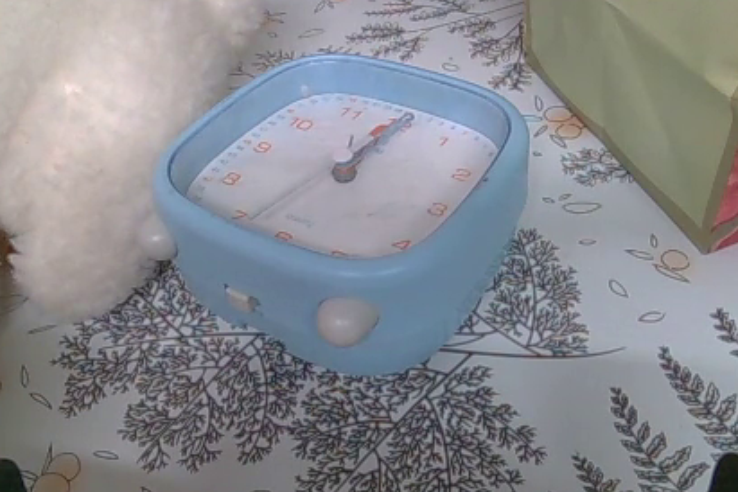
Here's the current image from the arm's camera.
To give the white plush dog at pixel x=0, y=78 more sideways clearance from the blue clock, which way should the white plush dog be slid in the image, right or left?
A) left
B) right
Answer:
A
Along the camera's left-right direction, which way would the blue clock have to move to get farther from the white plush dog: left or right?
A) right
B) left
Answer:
A
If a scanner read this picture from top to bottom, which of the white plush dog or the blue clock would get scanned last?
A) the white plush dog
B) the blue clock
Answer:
B
